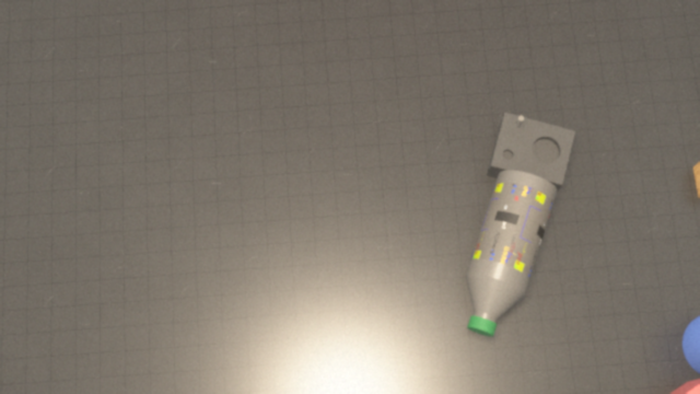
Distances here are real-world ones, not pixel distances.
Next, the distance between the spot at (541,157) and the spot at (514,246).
12.6 cm
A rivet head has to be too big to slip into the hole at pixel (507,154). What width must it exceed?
1.3 cm
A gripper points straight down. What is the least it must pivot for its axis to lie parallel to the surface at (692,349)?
2 deg
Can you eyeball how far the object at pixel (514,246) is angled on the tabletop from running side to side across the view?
70 deg
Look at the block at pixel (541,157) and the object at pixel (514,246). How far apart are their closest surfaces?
0.5 cm
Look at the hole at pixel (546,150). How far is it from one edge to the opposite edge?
3.2 cm
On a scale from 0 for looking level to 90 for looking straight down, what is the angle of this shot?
75 deg
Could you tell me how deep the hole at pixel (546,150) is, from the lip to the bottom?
1.0 cm
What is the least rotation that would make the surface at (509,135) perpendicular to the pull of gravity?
0 deg
